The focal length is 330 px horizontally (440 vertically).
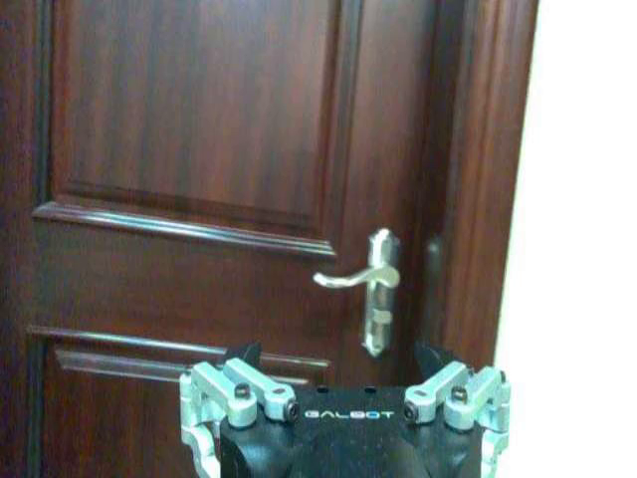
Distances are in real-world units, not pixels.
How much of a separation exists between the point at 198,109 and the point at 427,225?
34.5 cm

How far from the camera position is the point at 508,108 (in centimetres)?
37.1

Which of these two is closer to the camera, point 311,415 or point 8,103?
point 311,415

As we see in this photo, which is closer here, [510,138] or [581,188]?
[510,138]

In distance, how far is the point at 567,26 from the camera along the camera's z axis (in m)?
0.39

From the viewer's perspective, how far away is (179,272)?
47.0 cm

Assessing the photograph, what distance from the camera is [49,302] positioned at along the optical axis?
46.1 centimetres

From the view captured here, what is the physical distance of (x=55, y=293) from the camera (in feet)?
1.51

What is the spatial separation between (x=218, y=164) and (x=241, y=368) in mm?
365

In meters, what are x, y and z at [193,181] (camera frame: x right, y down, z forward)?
(-0.189, -0.065, 0.465)

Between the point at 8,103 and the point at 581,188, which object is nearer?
the point at 581,188

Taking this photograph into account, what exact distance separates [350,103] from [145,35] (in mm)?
296

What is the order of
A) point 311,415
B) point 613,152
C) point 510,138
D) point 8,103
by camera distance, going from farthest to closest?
point 8,103 > point 613,152 > point 510,138 > point 311,415

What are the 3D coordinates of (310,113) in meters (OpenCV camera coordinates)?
(-0.021, -0.140, 0.469)

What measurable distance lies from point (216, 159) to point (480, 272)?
369 millimetres

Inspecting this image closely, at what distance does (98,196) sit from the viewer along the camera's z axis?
0.46m

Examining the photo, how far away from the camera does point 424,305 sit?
43.5 centimetres

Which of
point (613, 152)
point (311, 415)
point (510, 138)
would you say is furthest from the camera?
point (613, 152)

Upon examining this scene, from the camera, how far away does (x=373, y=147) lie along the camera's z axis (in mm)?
477

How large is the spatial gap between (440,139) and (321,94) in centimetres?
17.3

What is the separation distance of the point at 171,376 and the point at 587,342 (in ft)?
1.89

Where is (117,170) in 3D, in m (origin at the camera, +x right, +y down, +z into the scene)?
(-0.294, -0.075, 0.457)

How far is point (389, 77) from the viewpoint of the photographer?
47.2cm
